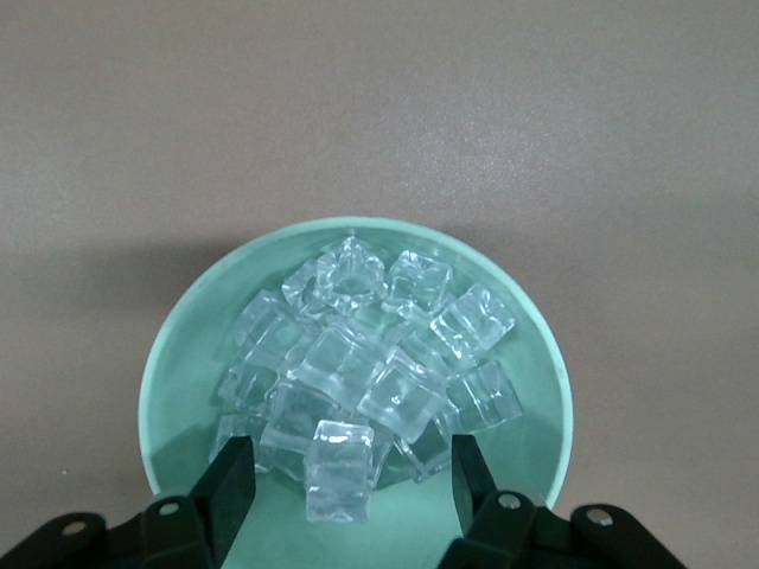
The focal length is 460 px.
For my lab report, what is the width of the ice at (338, 456), in cm? Use a full sentence.
Edge to edge, the ice at (338, 456) spans 2.3 centimetres.
What's the range from the camera to the ice at (338, 456), in cm? Use a full sentence.
The ice at (338, 456) is at a depth of 16.4 centimetres.
Guess how far the green bowl is from the lens. I need it in cm. Use a full sentence.
From where the picture was taken, the green bowl is about 16.8 centimetres away.
